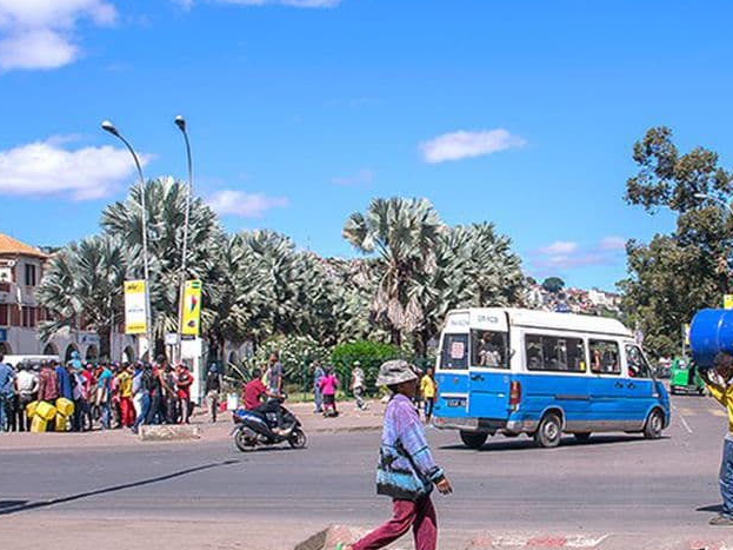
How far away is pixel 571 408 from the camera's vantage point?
82.5 ft

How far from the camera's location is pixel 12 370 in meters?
32.7

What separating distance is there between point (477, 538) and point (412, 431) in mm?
2644

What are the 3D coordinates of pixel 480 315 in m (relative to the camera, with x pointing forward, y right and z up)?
(24.01, 2.13, -0.75)

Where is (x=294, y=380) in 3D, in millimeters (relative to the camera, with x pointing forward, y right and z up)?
(55419, -3043, -4528)

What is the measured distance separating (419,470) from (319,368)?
111 feet

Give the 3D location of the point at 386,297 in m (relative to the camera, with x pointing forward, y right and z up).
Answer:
(56.63, 0.89, -0.98)

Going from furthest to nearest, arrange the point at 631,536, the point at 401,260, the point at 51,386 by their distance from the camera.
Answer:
the point at 401,260 → the point at 51,386 → the point at 631,536

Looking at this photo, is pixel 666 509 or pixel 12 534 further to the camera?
pixel 666 509

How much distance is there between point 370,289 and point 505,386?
114 feet

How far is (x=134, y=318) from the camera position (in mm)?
34505

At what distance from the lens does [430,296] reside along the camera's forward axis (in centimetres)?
5613

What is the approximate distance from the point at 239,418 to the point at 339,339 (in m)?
52.4

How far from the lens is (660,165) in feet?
210

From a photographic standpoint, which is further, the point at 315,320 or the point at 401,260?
the point at 315,320

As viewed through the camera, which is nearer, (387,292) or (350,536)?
(350,536)

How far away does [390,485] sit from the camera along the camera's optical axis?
31.0 feet

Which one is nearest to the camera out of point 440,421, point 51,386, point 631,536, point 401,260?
point 631,536

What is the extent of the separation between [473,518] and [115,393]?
72.8 ft

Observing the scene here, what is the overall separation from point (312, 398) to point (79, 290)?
1140cm

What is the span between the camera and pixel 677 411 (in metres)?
43.5

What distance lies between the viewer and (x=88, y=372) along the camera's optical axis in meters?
35.2

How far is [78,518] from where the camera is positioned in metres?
13.2
